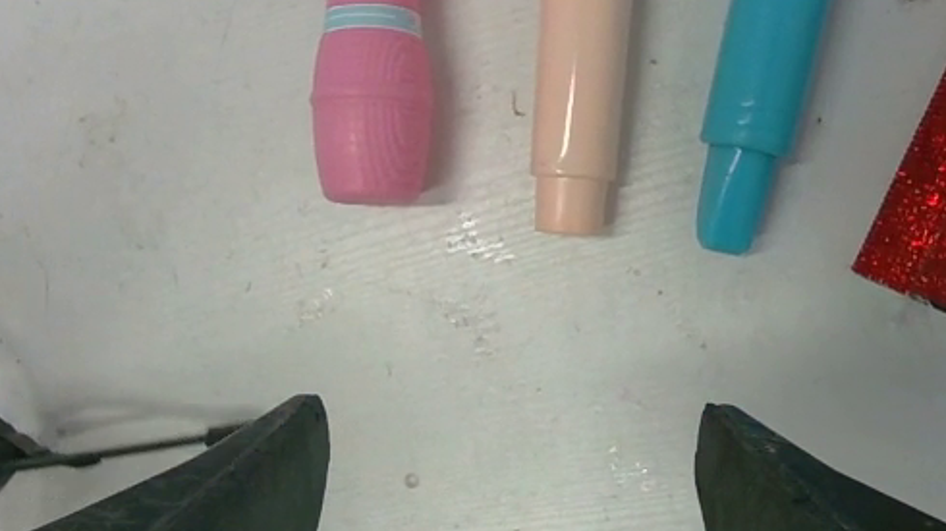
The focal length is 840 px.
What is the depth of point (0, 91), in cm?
37.9
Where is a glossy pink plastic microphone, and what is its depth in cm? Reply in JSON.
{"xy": [371, 89], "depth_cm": 29.6}
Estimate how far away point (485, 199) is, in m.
0.331
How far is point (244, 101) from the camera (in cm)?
35.2
